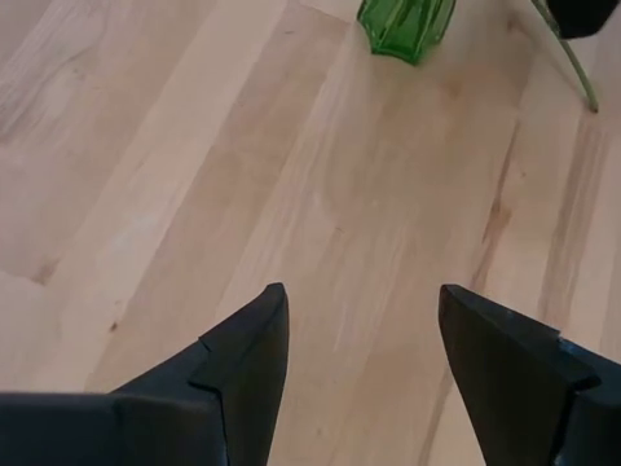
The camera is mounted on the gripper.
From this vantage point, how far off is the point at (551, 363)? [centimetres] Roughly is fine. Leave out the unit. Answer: 6
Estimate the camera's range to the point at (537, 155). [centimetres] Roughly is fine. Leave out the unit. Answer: 30
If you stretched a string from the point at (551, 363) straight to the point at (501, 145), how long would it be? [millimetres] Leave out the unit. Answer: 265
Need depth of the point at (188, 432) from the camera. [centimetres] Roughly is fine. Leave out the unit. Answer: 5
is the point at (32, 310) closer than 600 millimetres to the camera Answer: Yep.
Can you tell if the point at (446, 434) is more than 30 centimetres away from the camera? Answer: Nope.
